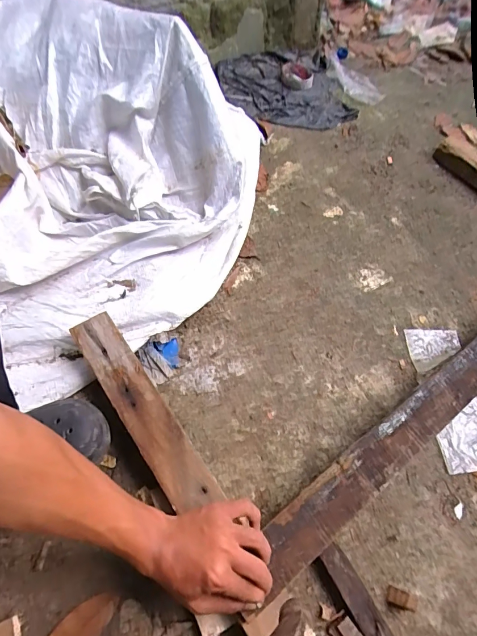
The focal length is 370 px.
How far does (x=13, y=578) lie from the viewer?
0.457m

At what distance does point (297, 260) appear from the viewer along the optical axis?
717 mm

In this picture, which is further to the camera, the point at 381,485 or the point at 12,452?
the point at 381,485

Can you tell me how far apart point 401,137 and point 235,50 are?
52.5 cm

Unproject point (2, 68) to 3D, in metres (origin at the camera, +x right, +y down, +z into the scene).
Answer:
(-0.408, -0.432, 0.644)

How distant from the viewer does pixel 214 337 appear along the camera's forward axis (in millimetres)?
627

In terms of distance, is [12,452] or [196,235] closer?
[12,452]

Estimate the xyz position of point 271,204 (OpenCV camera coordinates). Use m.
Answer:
(0.069, -0.240, 0.787)

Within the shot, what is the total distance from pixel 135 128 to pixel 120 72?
105 millimetres

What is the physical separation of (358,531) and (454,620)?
0.143m

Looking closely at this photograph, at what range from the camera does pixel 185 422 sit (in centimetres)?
55.6

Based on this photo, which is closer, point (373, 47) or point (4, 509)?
point (4, 509)

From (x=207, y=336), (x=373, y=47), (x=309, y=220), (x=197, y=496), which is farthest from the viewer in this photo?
(x=373, y=47)

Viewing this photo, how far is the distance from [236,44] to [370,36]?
0.515 m

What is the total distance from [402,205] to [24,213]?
0.754 m

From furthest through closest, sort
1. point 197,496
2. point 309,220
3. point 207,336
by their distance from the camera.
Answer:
1. point 309,220
2. point 207,336
3. point 197,496

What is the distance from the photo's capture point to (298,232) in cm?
75.3

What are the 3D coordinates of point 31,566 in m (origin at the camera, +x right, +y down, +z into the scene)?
(-0.258, 0.310, 0.464)

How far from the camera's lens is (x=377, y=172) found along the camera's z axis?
873 mm

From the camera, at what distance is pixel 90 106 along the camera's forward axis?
667 mm

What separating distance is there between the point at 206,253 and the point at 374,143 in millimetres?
555

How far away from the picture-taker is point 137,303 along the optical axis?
1.995 feet

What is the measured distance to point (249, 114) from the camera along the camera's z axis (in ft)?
3.072
